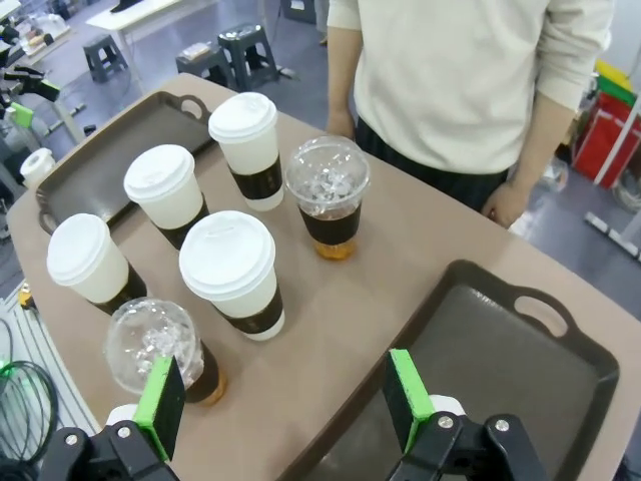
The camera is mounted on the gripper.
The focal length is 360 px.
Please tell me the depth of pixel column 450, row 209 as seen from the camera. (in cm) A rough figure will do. 53cm
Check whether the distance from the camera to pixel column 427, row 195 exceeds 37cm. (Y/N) Y
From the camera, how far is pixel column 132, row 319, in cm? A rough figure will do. 27cm
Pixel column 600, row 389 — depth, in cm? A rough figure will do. 35cm
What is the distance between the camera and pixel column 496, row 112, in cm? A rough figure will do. 48cm
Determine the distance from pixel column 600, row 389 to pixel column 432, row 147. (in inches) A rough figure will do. 18in
